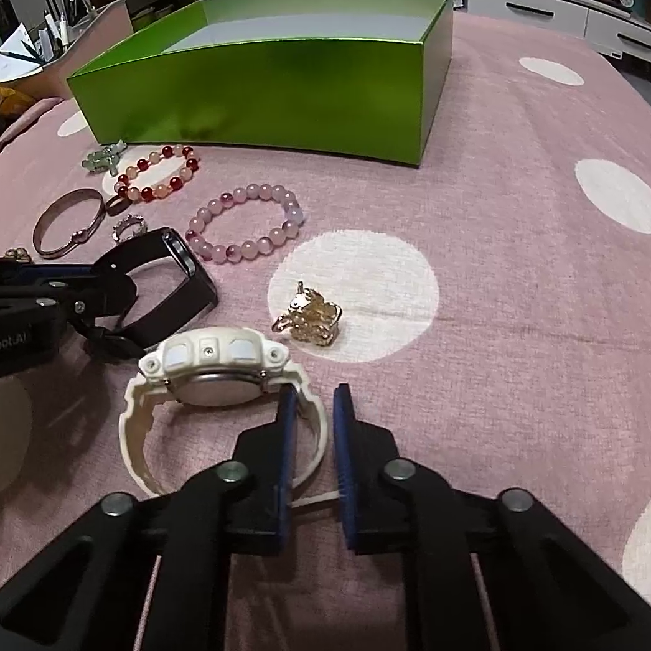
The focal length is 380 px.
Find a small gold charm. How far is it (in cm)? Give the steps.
Location: (313, 320)
Edge pixels: (289, 307), (336, 336)
Size in the image = √((336 - 289)² + (336 - 307)²) = 55 px
Actual size ≈ 2.1 cm
Depth = focal length · actual size / size in the image = 380 · 2.1 / 55 = 14.5 cm
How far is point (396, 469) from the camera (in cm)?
7.9
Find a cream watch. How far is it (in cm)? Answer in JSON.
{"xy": [205, 365], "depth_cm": 11.2}
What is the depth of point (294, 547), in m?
0.107
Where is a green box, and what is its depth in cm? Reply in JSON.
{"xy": [340, 67], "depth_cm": 16.6}
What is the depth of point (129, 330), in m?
0.141
